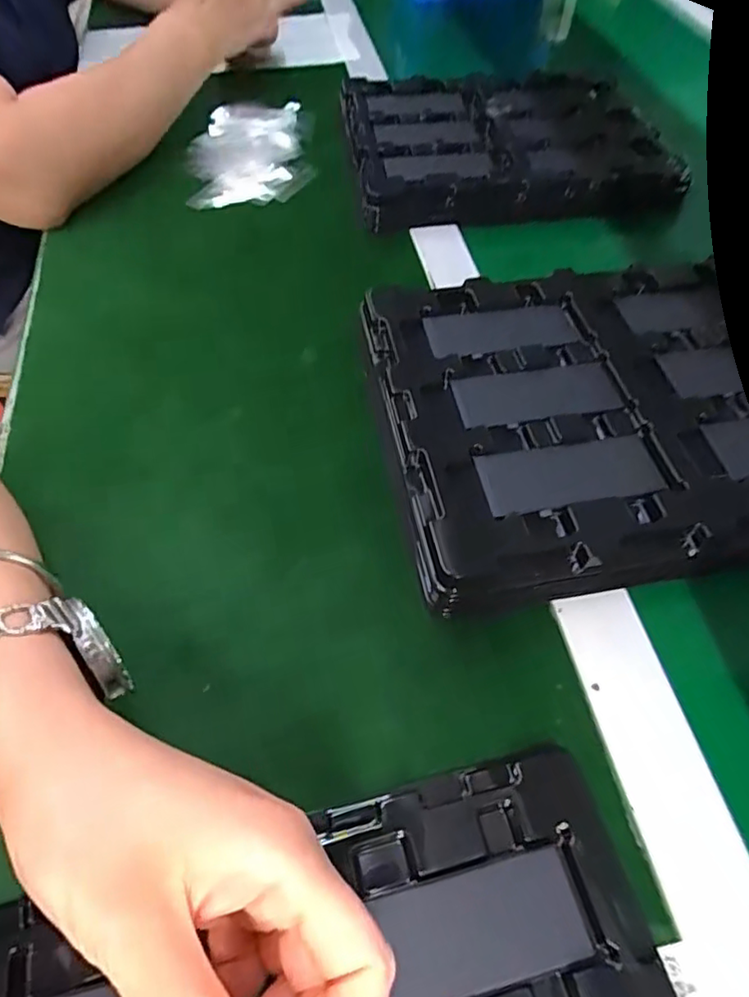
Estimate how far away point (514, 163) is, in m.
0.539
